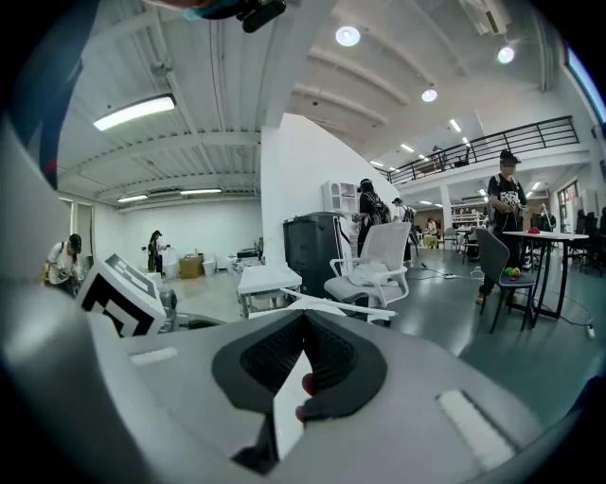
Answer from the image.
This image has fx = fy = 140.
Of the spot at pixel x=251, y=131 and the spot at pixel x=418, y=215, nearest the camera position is the spot at pixel x=251, y=131.
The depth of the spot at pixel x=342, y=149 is 10 feet.
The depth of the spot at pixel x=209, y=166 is 9 feet.
